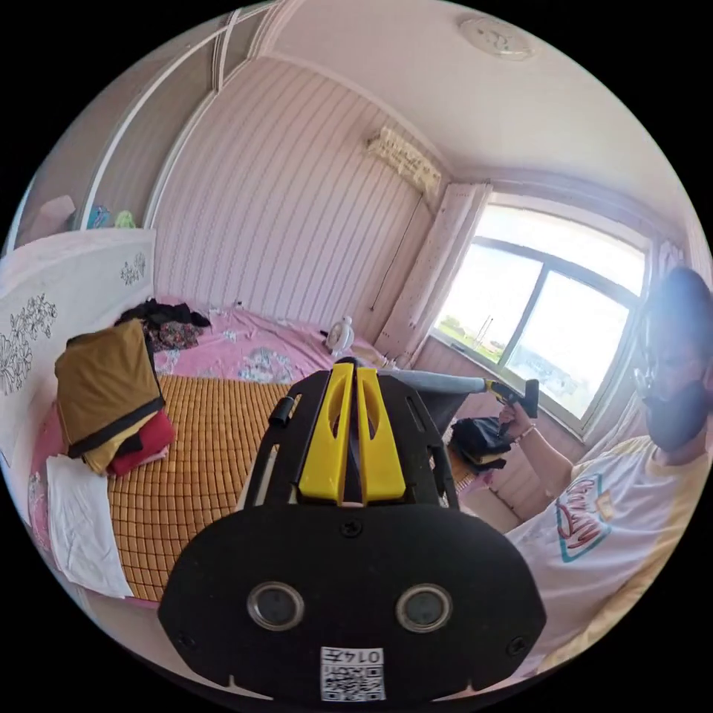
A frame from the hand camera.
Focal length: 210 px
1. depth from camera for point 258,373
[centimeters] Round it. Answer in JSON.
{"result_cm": 116}
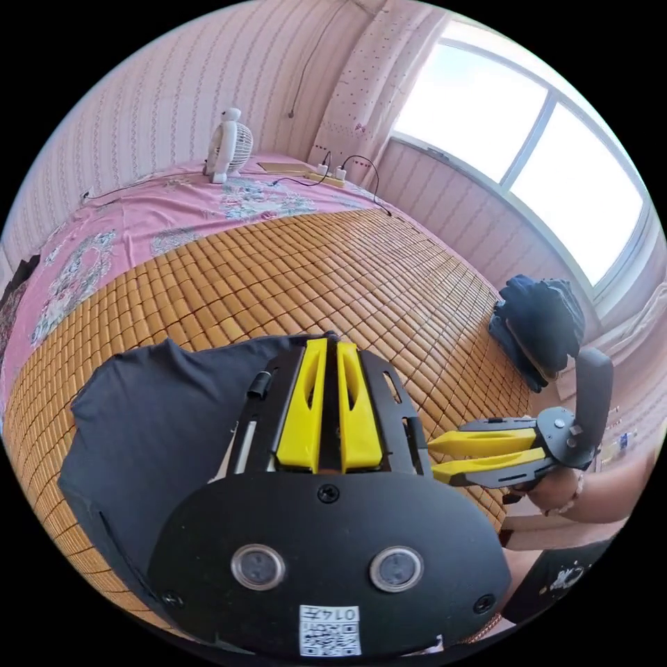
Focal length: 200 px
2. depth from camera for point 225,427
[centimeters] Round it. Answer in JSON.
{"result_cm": 22}
